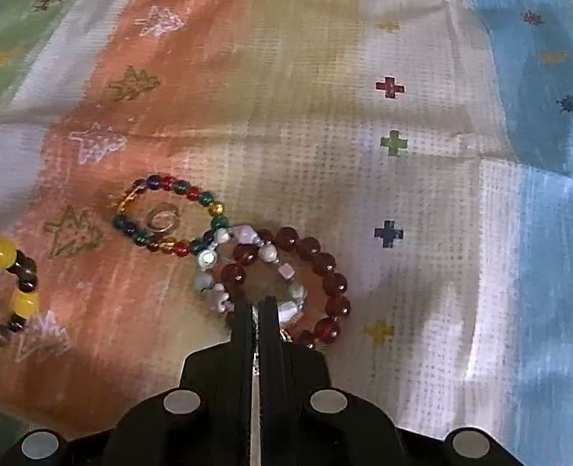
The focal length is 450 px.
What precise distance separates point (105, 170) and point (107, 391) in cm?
14.0

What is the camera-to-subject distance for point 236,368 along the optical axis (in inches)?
3.63

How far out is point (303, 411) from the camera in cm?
7.9

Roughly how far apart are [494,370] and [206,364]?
18.3cm

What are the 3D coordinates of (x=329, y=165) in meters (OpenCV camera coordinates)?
(0.026, -0.040, 0.268)

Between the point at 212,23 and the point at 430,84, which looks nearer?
the point at 430,84

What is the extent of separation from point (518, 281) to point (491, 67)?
0.17 m

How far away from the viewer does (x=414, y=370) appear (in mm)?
215

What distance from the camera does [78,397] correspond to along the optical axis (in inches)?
8.66

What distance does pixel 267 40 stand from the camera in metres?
0.32

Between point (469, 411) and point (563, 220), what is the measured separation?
13.2 cm

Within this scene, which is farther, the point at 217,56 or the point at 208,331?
the point at 217,56

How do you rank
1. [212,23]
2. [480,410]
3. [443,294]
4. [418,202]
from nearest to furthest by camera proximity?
[480,410]
[443,294]
[418,202]
[212,23]

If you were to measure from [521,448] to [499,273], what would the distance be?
0.326 feet

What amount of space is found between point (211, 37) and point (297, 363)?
0.30 m

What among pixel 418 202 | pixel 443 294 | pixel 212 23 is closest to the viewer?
pixel 443 294

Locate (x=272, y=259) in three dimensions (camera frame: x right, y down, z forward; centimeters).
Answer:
(-0.8, 1.4, 24.2)

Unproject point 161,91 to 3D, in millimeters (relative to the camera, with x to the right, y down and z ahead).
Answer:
(-90, -102, 307)

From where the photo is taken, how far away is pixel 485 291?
23.1 cm

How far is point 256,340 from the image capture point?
0.10 metres

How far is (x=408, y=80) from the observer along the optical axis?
296 millimetres

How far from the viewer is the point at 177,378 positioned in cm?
22.5
